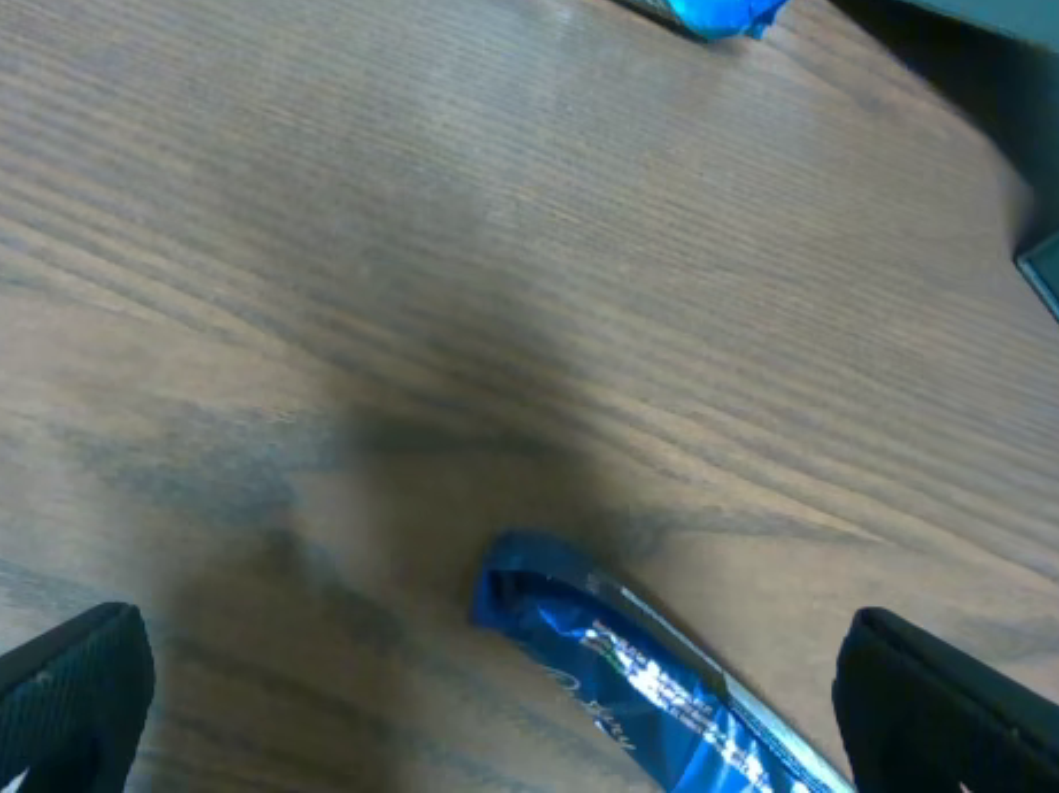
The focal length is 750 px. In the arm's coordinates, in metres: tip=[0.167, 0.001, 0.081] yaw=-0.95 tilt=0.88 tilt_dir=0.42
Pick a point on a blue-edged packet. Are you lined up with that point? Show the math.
Blue-edged packet: at (704, 736)
Spot straight below the gripper: (385, 668)
Error right in the picture: about 0.076 m
Error up in the picture: about -0.015 m
Picture right, in the arm's axes = (cos(yaw), sin(yaw)) = (cos(-0.95), sin(-0.95)) = (0.582, -0.813)
Picture up, in the arm's axes = (-sin(yaw), cos(yaw)) = (0.813, 0.582)
Move = error right * picture right + error up * picture up = 0.076 * (0.582, -0.813) + (-0.015) * (0.813, 0.582) = (0.032, -0.071) m
New position = tip + move = (0.167, 0.001) + (0.032, -0.071) = (0.199, -0.070) m
Distance to move = sqrt(0.032^2 + (-0.071)^2) = 0.078 m
Lined up (within 0.02 m)? 0.078 >= 0.02, so no
